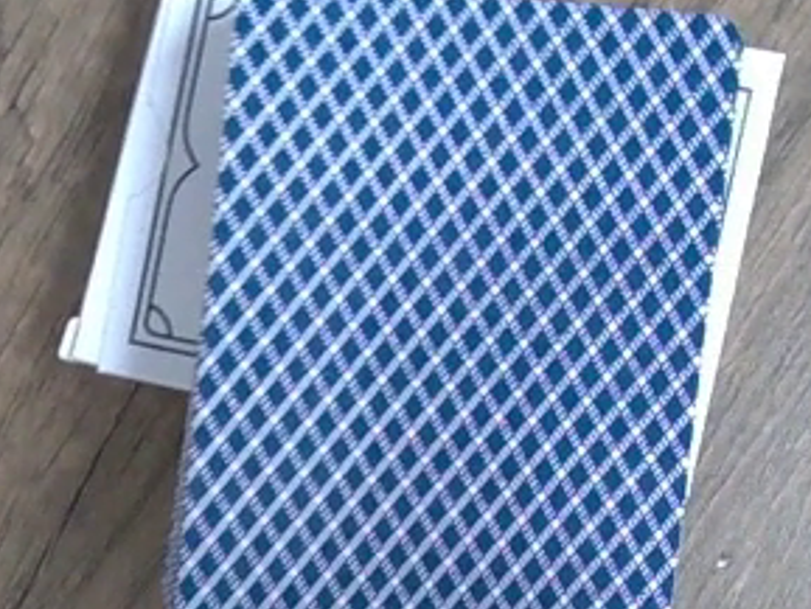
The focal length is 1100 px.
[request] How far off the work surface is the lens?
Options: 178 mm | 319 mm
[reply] 178 mm
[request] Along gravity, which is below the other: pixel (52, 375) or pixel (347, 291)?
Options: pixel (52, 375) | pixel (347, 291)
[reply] pixel (52, 375)
